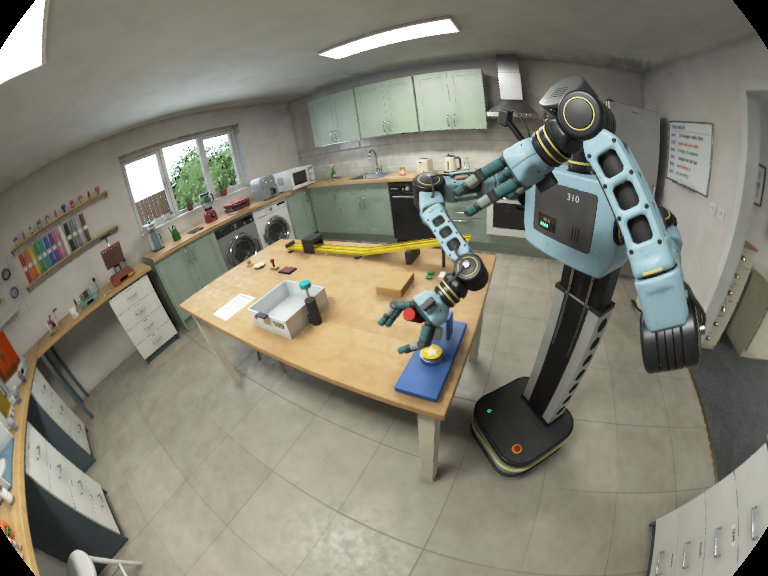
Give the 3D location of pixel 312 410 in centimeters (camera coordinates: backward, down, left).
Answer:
(-155.7, 77.1, 45.0)

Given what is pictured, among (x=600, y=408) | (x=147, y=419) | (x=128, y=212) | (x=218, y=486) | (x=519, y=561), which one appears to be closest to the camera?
(x=519, y=561)

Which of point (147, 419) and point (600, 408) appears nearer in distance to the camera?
point (600, 408)

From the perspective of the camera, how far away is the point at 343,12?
1110mm

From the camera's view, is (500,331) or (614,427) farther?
(500,331)

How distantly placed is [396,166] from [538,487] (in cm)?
381.3

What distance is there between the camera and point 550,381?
3.105ft

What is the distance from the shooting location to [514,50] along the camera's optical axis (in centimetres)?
184.6

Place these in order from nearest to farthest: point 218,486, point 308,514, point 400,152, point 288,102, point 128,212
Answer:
point 308,514 < point 218,486 < point 128,212 < point 400,152 < point 288,102

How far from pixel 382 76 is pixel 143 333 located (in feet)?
13.705

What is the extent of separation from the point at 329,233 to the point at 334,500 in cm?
364.3

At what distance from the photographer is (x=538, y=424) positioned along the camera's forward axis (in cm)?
101.5

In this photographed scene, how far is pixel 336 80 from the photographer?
9.710 feet

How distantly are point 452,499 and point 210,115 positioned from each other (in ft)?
14.761

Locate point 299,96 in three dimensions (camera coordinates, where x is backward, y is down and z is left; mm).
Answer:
(-3466, -3062, 1351)

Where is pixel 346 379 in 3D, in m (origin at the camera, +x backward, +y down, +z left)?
(-0.803, 0.282, 0.116)

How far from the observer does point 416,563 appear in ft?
2.411

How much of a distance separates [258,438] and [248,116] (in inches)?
159.66

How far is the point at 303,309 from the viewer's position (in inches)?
40.67

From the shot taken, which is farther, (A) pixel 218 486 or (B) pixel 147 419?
(B) pixel 147 419

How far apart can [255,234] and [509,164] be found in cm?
340.0

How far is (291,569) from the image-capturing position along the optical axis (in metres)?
0.709

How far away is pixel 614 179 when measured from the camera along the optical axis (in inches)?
8.40
